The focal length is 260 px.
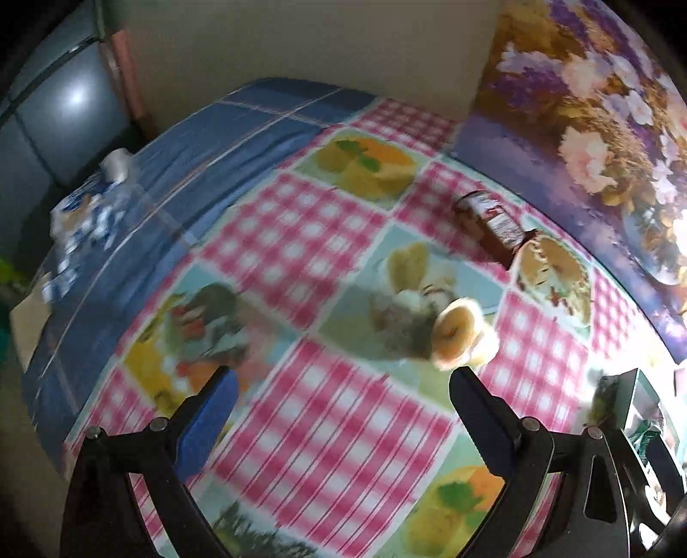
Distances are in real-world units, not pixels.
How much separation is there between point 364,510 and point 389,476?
0.030 m

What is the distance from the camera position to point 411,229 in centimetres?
22.1

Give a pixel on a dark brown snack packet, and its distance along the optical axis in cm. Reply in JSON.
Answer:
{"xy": [494, 225], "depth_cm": 19.7}

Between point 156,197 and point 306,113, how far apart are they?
0.236 metres

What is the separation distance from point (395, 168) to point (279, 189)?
0.408 feet

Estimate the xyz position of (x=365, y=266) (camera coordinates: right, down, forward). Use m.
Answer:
(0.018, -0.022, 0.204)

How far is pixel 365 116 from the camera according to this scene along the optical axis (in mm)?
309

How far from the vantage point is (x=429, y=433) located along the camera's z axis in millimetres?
152

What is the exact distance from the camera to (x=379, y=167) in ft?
0.843

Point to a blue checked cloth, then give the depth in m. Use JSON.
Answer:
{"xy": [206, 142], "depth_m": 0.288}

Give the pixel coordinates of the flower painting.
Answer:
[593,142]

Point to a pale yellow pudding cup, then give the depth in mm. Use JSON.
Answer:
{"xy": [462, 337], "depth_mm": 148}

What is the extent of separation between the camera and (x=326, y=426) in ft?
0.508

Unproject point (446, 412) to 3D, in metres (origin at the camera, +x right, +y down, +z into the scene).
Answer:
(0.071, 0.080, 0.158)

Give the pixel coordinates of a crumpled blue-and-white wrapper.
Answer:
(86, 215)

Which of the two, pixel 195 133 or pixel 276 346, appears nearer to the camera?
pixel 276 346

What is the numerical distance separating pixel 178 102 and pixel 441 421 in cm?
110.2

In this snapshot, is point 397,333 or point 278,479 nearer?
point 278,479

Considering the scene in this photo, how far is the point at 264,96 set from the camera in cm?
35.1

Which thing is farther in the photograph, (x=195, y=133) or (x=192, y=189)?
(x=195, y=133)

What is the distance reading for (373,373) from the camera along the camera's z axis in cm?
17.0

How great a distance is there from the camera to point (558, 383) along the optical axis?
16.2 centimetres
